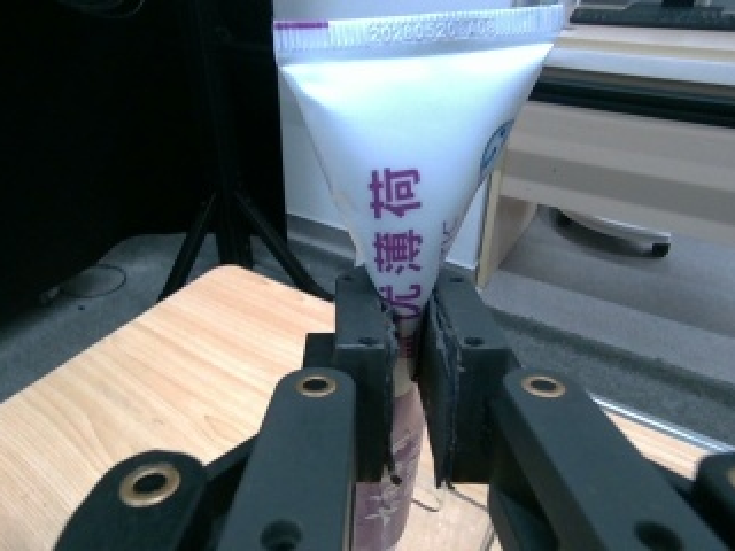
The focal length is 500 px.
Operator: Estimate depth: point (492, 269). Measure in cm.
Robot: It's roughly 160.7 cm from the lens.
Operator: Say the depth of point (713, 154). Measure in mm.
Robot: I'd estimate 1096 mm.
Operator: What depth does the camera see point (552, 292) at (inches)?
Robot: Point (552, 292) sits about 61.3 in away.
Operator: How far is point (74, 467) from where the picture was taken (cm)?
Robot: Estimated at 37.0 cm.
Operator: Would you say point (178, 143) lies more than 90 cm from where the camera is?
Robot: yes
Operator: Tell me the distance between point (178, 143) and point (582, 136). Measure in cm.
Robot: 120.3 cm or so.
